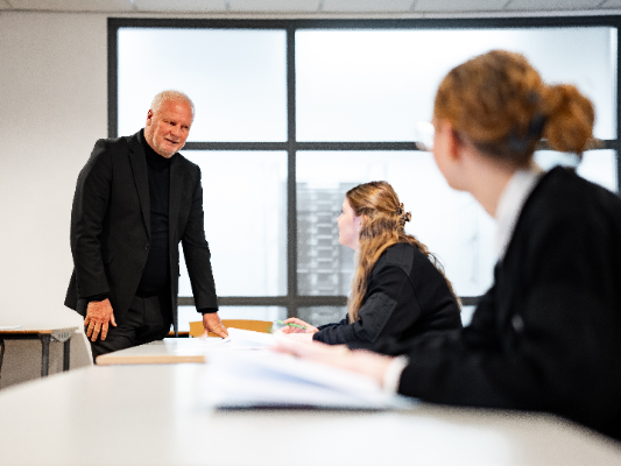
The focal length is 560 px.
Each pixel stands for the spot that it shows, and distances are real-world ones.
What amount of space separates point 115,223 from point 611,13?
4225 mm

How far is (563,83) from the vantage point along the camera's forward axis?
33.1 inches

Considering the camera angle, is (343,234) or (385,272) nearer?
(385,272)

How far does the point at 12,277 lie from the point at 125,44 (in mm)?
1986

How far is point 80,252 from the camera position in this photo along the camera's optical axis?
6.63 ft

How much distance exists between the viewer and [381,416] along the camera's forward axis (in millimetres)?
639

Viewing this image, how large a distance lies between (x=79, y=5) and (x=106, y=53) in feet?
1.24

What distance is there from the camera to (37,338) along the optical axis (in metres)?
3.62

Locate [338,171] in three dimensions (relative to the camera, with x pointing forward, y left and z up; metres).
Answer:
(4.43, -0.22, 0.48)

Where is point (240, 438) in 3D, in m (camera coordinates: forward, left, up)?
(0.54, 0.07, -0.20)

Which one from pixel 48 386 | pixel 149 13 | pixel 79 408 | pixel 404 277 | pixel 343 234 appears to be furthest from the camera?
pixel 149 13

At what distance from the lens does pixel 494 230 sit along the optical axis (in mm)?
854

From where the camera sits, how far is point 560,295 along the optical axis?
0.65m

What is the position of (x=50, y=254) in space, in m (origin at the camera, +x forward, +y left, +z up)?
(4.21, 1.97, -0.16)

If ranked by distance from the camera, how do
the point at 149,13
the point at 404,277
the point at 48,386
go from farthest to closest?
1. the point at 149,13
2. the point at 404,277
3. the point at 48,386

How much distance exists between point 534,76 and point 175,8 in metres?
3.98

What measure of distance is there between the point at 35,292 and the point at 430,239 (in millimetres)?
3057

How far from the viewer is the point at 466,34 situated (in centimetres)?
452

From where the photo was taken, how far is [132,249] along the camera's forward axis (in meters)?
2.13

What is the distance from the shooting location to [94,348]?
205 cm

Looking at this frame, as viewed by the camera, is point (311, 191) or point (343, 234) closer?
point (343, 234)

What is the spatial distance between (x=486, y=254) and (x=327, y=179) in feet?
4.49

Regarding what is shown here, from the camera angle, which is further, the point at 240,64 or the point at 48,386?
the point at 240,64
